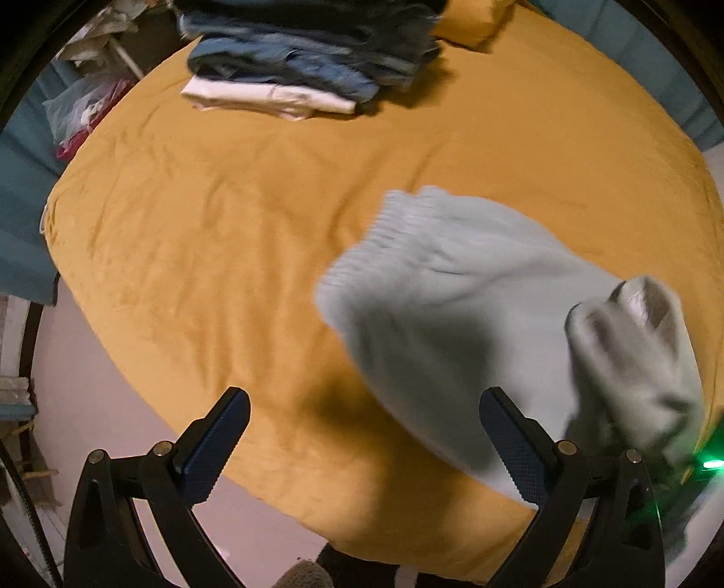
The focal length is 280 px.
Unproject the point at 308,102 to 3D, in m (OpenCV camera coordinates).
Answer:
(-0.059, -0.227, 0.247)

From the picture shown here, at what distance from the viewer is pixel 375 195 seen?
0.771ft

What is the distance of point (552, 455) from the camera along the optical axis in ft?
0.184

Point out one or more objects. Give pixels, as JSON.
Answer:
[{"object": "mustard bedspread", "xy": [235, 235]}, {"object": "mustard pillow", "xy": [475, 22]}]

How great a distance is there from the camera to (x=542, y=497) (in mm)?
50

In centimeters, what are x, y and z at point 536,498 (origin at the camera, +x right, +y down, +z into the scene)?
(4.9, 5.4, 5.3)

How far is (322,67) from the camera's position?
216mm

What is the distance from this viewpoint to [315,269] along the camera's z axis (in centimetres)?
22.6

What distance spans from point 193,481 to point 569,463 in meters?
0.102

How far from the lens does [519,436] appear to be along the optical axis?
0.071 m

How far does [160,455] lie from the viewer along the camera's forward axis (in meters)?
0.054

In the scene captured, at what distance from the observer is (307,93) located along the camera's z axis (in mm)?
242
